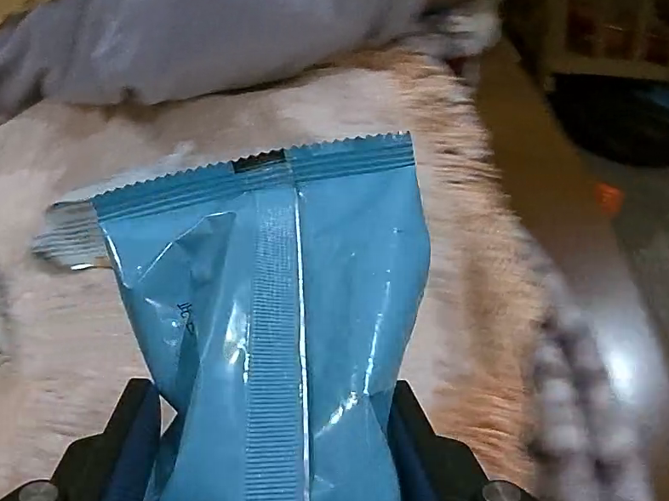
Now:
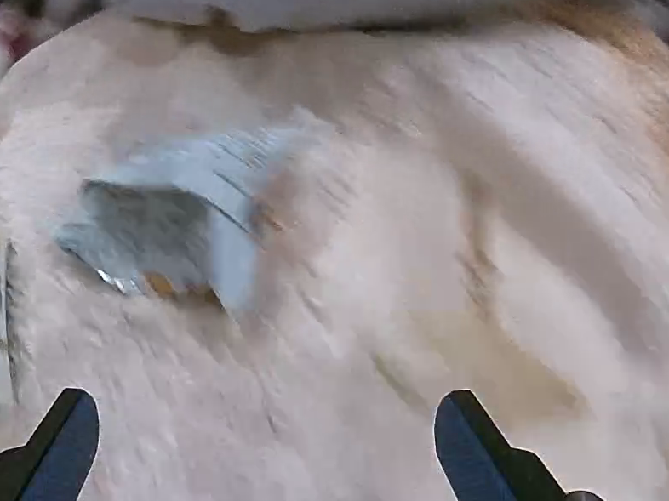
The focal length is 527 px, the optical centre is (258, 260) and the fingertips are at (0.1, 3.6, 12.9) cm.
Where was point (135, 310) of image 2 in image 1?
[93, 278]
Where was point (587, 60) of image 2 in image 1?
[373, 84]
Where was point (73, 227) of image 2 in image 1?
[41, 237]
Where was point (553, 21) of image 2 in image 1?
[354, 64]
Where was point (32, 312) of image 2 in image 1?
[19, 298]
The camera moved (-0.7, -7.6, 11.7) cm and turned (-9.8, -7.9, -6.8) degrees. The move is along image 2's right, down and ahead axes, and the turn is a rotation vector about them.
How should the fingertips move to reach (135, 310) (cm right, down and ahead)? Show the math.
Match in image 1: (93, 278)
Lens distortion: small
Corrected for the turn = (93, 278) rotated by (9.8, 7.9, 6.8) degrees = (173, 173)
Disparity in y = 173 - 310 = -137 px
Pixels from centre = 173 - 260 = -87 px
Depth = (focal length * move down - pixels from centre * move ahead) / disparity = (527 * (-7.6) - (-87) * 11.7) / (-137) = (-4005.2 - (-1017.9)) / (-137) = -2987.3 / (-137) = 21.8 cm
Right of the camera = (x - centre x) * depth / focal length = (135 - 258) * 21.8 / 527 = -5.1 cm
Down from the camera = (y - centre y) * depth / focal length = (310 - 260) * 21.8 / 527 = 2.1 cm
From the fingertips = (right, down, depth) - fingertips = (-5.1, 2.1, 21.8) - (0.1, 3.6, 12.9) = (-5.2, -1.5, 8.9) cm
If I closed now, would that point be between the fingertips? no
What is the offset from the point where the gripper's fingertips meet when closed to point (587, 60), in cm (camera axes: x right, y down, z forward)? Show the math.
Match in image 1: (373, 84)
Lens distortion: too large to triangulate
Depth by eye ≈ 19.3 cm
Right of the camera ≈ 15.0 cm
Down from the camera ≈ -9.1 cm
From the fingertips = (right, down, depth) - fingertips = (15.0, -9.1, 19.3) - (0.1, 3.6, 12.9) = (14.9, -12.7, 6.4) cm
If I closed now, would that point be between the fingertips? no
